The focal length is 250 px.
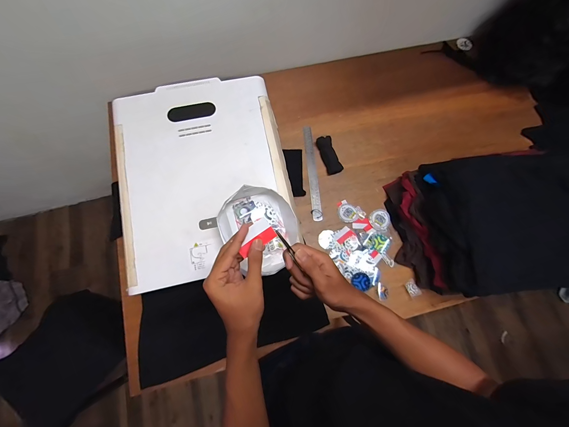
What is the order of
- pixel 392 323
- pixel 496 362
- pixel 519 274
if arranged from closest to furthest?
pixel 392 323 → pixel 519 274 → pixel 496 362

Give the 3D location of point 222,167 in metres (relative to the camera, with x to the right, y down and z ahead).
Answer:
(-0.157, -0.114, 0.632)

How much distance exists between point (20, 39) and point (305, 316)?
1922mm

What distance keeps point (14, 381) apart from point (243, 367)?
1107mm

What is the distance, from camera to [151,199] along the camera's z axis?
59.8 cm

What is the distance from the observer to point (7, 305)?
1.41 meters

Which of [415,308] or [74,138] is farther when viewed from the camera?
[74,138]

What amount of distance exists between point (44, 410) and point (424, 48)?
187.0 centimetres

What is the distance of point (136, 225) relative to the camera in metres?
0.59

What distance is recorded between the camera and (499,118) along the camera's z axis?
87.9 cm

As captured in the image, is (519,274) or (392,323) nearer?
(392,323)

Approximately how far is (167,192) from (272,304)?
408 millimetres

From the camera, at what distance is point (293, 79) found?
0.94 m

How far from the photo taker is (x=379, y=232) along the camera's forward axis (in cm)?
76.9

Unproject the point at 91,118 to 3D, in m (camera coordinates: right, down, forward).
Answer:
(-1.341, -0.656, 1.746)

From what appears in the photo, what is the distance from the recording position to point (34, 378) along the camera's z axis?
876 millimetres

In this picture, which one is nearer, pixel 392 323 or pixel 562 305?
pixel 392 323

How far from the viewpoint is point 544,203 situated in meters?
0.68

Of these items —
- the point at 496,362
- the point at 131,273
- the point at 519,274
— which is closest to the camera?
the point at 131,273

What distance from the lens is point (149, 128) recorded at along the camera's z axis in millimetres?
642

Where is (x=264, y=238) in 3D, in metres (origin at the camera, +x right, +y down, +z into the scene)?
(-0.030, 0.038, 0.376)

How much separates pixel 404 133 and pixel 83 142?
199.5cm

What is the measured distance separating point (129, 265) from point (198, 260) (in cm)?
15.7
